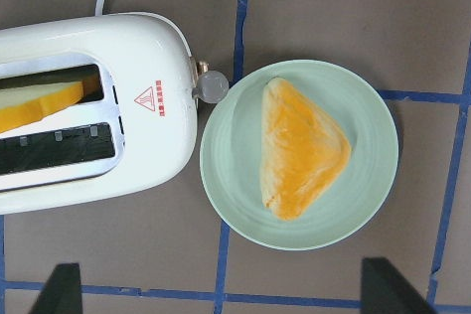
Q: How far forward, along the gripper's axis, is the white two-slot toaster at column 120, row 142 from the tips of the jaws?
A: ~16.9 cm
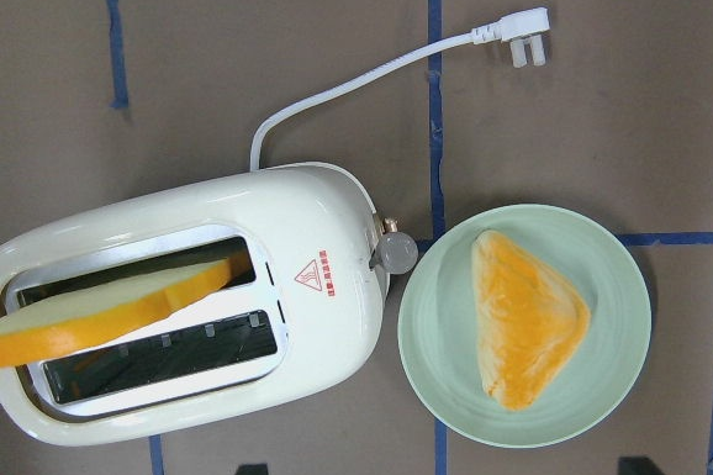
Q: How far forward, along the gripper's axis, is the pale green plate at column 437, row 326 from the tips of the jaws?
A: ~31.0 cm
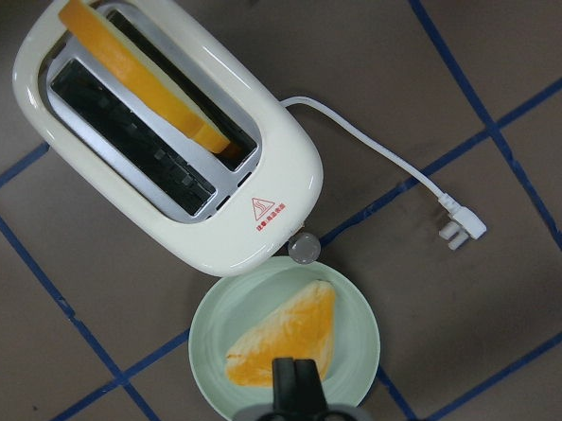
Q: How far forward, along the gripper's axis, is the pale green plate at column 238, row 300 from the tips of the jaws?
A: ~30.5 cm
